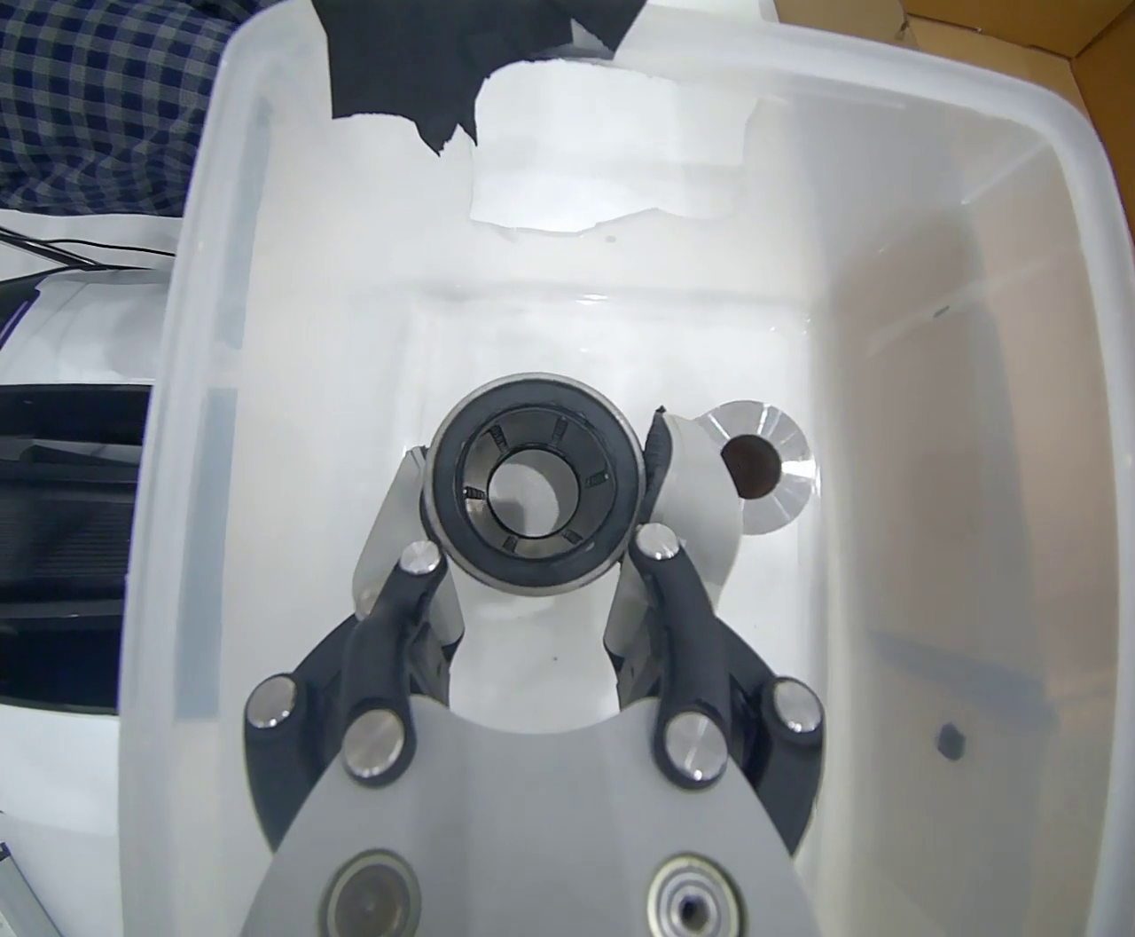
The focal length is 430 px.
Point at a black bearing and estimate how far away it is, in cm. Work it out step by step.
Position in the image: (532, 398)
Opposite edges: (535, 373), (535, 595)
Apparent size = 595 - 373 = 222 px
True size ≈ 5.4 cm
Distance = focal length × true size / apparent size = 430 × 5.4 / 222 = 10.5 cm
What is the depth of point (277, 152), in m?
0.09
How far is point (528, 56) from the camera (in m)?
0.08
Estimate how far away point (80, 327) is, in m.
0.40
